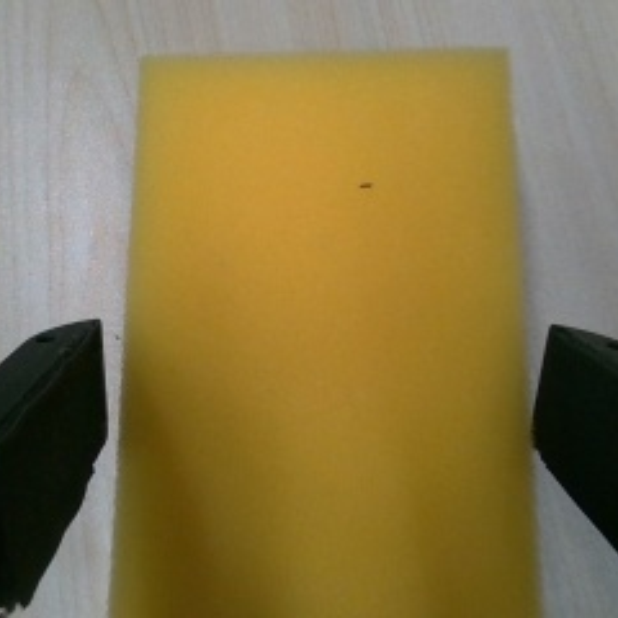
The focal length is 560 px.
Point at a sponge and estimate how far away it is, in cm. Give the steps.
Position in the image: (325, 320)
Edge pixels: (127, 334), (521, 334)
Size in pixels = 521 − 127 = 394 px
Physical size ≈ 6.8 cm
Distance from the camera = focal length × physical size / size in pixels = 560 × 6.8 / 394 = 9.7 cm
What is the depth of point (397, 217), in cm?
9.8
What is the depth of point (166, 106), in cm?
10.5
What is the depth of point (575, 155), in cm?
13.2
